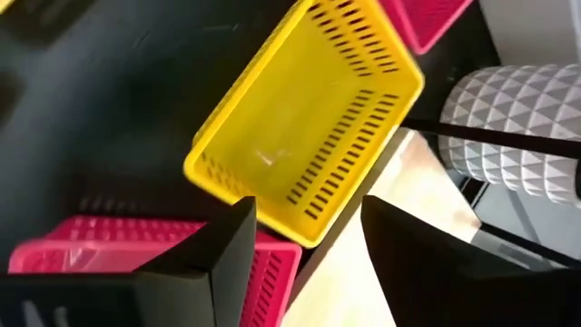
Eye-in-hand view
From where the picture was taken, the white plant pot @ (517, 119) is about 26.2 centimeters away.
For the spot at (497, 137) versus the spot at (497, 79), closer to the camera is the spot at (497, 137).
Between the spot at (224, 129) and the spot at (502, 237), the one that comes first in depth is the spot at (224, 129).
